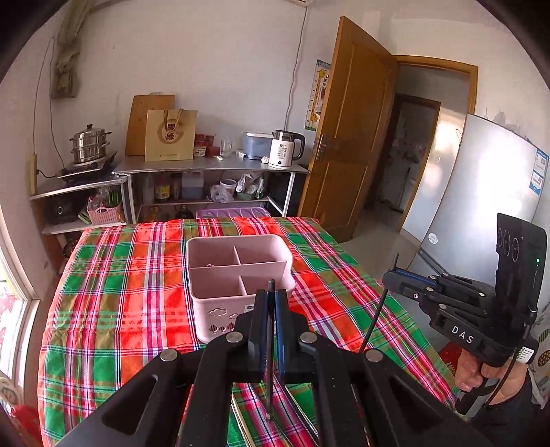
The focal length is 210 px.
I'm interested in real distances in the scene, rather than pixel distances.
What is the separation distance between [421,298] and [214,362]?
166 mm

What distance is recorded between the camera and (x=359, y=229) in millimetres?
2451

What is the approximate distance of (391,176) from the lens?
10.509 ft

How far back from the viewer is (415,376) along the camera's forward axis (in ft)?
0.896

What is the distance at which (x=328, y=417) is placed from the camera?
0.043 meters

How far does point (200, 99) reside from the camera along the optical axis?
118.7cm

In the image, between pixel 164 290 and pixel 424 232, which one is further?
pixel 424 232

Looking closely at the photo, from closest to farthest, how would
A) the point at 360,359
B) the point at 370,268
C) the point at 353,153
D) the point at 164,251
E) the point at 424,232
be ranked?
the point at 360,359, the point at 164,251, the point at 353,153, the point at 370,268, the point at 424,232

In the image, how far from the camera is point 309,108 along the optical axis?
60.44 inches

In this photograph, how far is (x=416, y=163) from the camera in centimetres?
308.5

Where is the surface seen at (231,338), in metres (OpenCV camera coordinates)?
(-0.017, 0.041, 0.081)

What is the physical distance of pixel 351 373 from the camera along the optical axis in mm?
64

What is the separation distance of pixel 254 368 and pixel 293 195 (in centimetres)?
146.1

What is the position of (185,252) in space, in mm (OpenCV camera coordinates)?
(-207, 29, 475)

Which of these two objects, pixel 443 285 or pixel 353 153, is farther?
pixel 353 153

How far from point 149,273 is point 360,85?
5.507 ft

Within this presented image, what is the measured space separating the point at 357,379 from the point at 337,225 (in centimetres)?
192.1

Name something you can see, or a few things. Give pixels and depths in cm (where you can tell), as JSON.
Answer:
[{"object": "steamer pot", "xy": [89, 144]}, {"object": "wooden door", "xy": [354, 131], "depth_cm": 136.0}, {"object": "thin black chopstick", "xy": [270, 347]}, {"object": "metal shelf", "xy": [213, 169], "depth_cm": 107.7}, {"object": "plaid tablecloth", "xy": [120, 309], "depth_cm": 30.1}, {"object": "fridge", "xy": [481, 193]}]
